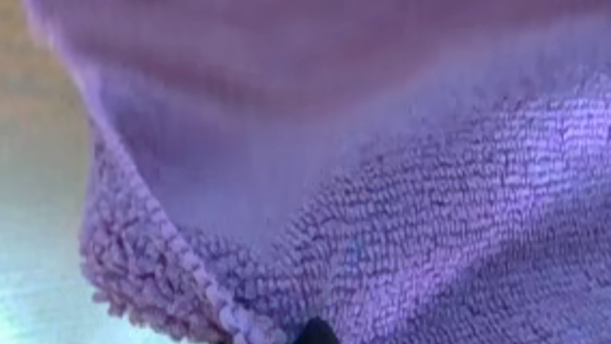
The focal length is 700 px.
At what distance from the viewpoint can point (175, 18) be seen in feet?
0.844

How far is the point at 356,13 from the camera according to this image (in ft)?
0.904

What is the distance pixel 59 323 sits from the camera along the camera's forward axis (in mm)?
312

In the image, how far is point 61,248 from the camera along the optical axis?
0.306 metres

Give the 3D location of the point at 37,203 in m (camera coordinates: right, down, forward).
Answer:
(-0.116, 0.013, 0.300)

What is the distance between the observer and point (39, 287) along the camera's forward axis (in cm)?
30.6

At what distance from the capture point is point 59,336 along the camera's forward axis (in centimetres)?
31.3

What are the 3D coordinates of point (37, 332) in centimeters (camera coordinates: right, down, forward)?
(-11.8, 7.0, 30.9)

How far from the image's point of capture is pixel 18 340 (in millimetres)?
308

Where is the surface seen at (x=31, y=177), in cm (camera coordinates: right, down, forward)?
(-11.9, 0.2, 29.7)

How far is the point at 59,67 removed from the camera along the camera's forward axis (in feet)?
0.959

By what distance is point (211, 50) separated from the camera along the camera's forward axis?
25.9cm
